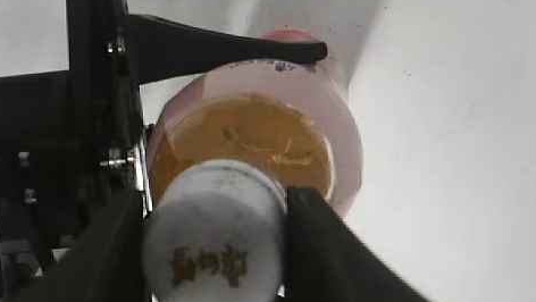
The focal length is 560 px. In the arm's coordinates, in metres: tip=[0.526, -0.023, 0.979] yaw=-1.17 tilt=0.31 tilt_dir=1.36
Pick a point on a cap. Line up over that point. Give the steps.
Cap: at (215, 253)
Spot straight below the gripper: (217, 230)
Offset right in the image ≈ 0.004 m
Offset up in the image ≈ 0.006 m (as if seen from straight overhead; perspective puts the point's pixel below the landing spot)
Image right, in the arm's axes = (cos(yaw), sin(yaw)) = (cos(-1.17), sin(-1.17)) = (0.390, -0.921)
Image up, in the arm's axes = (-sin(yaw), cos(yaw)) = (0.921, 0.390)
Move = offset right · image right + offset up · image up = 0.004 · (0.390, -0.921) + 0.006 · (0.921, 0.390) = (0.007, -0.001) m
Target = tip + move = (0.526, -0.023) + (0.007, -0.001) = (0.533, -0.024) m
Length of the move = √(0.007² + (-0.001)²) = 0.007 m
Lined up before moving (within 0.02 m)? 0.007 < 0.02, so yes
